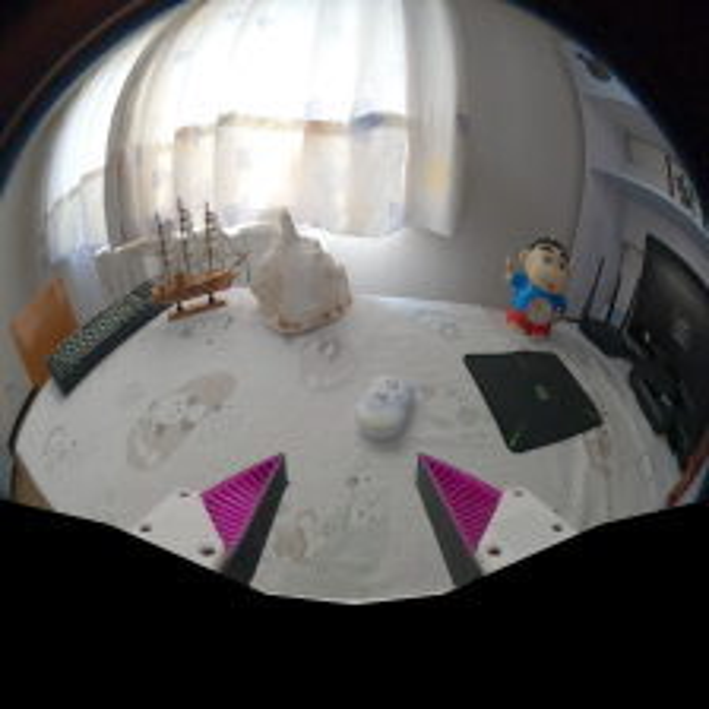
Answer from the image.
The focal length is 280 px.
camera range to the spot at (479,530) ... 76mm.
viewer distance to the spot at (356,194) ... 587mm.
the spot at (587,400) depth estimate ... 370mm.
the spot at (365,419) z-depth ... 306mm.
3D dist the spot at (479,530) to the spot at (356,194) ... 678mm.
